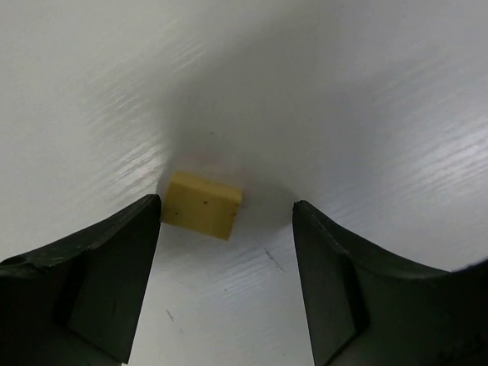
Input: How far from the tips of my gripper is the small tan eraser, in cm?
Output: The distance from the fingertips to the small tan eraser is 1.2 cm.
